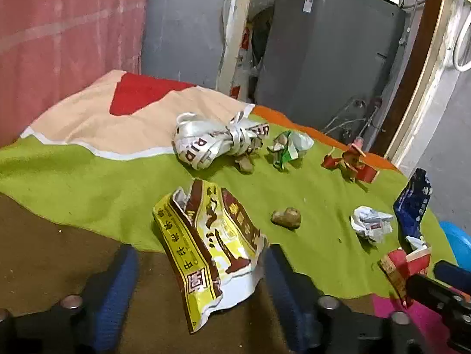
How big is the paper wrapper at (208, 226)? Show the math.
Physical span ≈ 6.3 cm
Opposite edges: (194, 180), (234, 305)
Apparent span = √((234 − 194)² + (305 − 180)²) = 131 px
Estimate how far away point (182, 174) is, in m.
0.187
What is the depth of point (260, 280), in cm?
13.4
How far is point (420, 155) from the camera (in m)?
0.775
